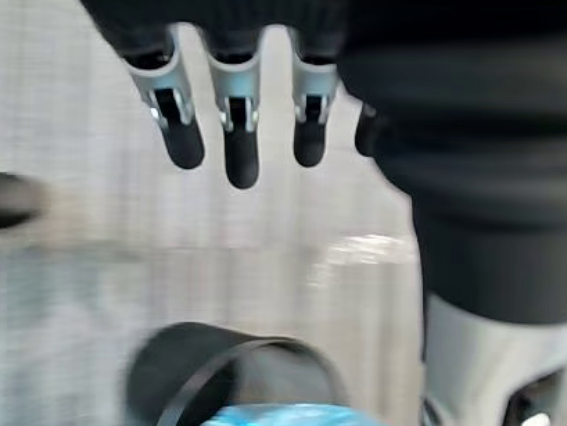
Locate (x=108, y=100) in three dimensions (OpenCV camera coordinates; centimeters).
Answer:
(-23.3, -14.9, 58.2)

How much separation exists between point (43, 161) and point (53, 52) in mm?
137

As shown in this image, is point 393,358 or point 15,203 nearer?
point 15,203

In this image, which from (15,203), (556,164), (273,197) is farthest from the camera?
(273,197)

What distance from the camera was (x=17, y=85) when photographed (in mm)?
528

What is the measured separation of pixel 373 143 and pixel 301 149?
0.364 ft

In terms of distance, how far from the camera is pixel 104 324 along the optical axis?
55.9 cm

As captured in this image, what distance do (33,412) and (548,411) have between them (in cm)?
61.1

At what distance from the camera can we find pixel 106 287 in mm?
564

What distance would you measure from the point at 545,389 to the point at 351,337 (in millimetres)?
751

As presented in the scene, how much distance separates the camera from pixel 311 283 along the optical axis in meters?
0.736

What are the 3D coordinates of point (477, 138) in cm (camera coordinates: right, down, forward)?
(2.2, -0.8, 4.9)

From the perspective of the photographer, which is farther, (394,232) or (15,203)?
(394,232)

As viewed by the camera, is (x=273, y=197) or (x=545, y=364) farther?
(x=273, y=197)

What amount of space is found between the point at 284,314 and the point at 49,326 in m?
0.351

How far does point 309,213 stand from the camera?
0.743 metres

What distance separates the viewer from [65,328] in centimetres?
53.6

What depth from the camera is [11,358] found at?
0.505 m

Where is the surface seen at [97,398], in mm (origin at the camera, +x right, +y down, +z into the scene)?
(-251, 251, 548)

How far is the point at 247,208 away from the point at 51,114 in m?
0.293

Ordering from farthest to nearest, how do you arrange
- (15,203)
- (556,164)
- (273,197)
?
(273,197) > (15,203) > (556,164)

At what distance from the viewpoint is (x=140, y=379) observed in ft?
1.699

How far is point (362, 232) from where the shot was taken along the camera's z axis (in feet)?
2.654
